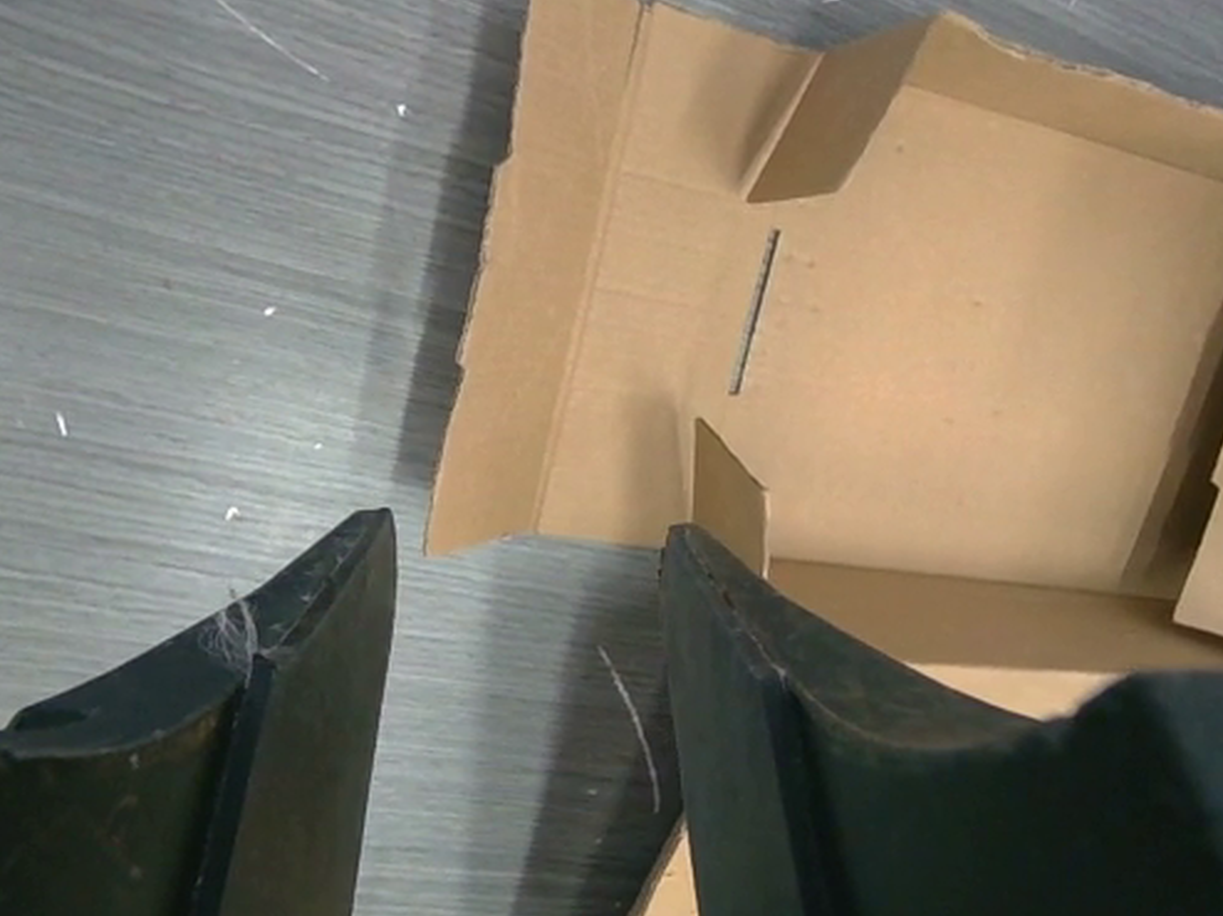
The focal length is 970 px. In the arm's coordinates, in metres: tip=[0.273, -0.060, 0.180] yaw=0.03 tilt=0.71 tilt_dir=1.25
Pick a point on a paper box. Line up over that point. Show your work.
Paper box: at (964, 280)
Going straight down, the gripper lands at: (370, 353)
Error right in the image: about 0.221 m
Error up in the image: about 0.021 m
Image right, in the arm's axes = (cos(yaw), sin(yaw)) = (cos(0.03), sin(0.03)) = (1.000, 0.030)
Image up, in the arm's axes = (-sin(yaw), cos(yaw)) = (-0.030, 1.000)
Move = error right * image right + error up * image up = 0.221 * (1.000, 0.030) + 0.021 * (-0.030, 1.000) = (0.220, 0.028) m
New position = tip + move = (0.273, -0.060) + (0.220, 0.028) = (0.493, -0.032) m
Length of the move = sqrt(0.220^2 + 0.028^2) = 0.222 m
Already lined up (within 0.02 m)? 0.222 >= 0.02, so no
